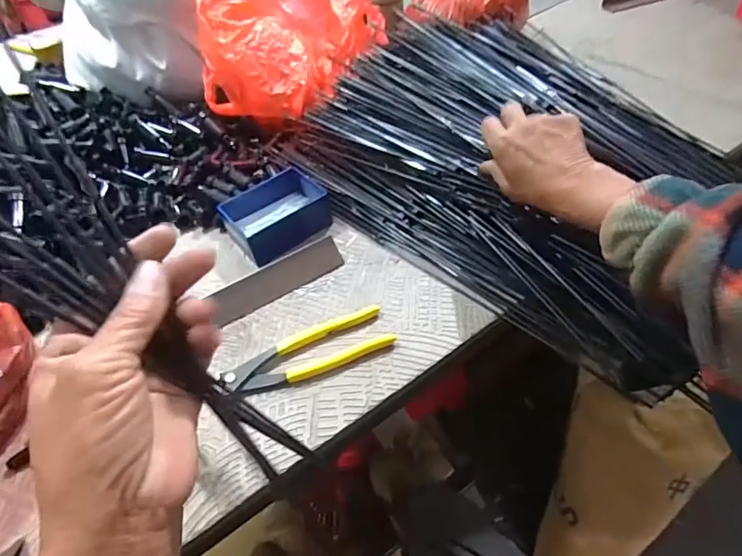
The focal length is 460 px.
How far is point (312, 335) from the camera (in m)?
0.428
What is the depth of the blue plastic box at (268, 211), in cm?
54.8
